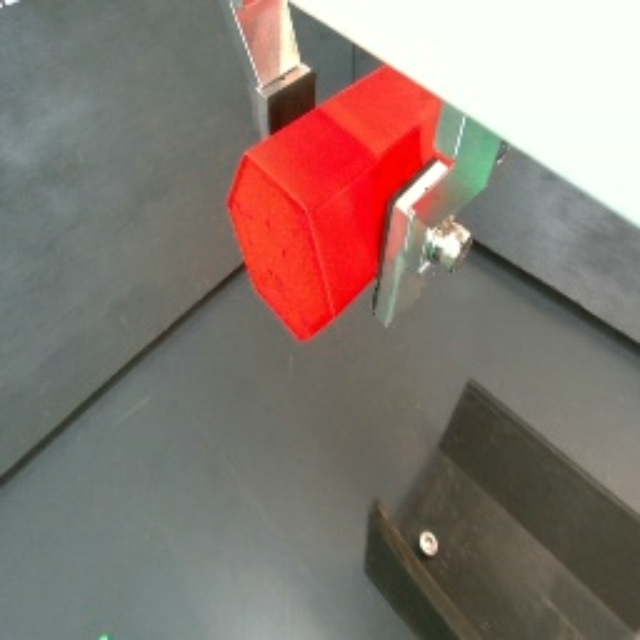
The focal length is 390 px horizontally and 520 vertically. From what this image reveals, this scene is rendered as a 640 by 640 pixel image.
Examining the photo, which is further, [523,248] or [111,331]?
[523,248]

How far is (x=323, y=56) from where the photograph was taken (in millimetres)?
400

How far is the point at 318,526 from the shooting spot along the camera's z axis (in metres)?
0.245

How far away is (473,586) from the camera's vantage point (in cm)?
21.6

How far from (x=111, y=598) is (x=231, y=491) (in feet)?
0.272

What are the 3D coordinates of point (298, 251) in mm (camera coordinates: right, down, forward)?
(-4, -16, 116)

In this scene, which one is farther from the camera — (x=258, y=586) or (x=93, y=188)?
(x=93, y=188)

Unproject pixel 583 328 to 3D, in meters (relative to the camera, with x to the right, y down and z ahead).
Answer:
(0.213, 0.003, 0.304)

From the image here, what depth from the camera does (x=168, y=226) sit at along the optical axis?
326mm

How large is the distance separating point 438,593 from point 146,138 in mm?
316

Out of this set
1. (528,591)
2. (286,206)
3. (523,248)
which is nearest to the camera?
(286,206)

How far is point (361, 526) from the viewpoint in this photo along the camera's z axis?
0.243 m

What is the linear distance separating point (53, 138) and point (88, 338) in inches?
4.50

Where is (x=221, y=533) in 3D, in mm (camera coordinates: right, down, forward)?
(-58, 100, 247)

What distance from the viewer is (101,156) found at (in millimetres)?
303

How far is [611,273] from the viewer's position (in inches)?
11.50

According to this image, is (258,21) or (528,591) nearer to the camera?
(258,21)

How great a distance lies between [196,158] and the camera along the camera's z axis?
337 mm

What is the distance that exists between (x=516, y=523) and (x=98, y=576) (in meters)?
0.255

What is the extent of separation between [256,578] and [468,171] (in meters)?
0.208

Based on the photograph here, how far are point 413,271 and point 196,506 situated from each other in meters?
0.202

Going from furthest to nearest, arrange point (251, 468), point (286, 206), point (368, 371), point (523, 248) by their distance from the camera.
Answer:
point (523, 248), point (368, 371), point (251, 468), point (286, 206)

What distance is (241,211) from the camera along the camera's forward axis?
13.0cm
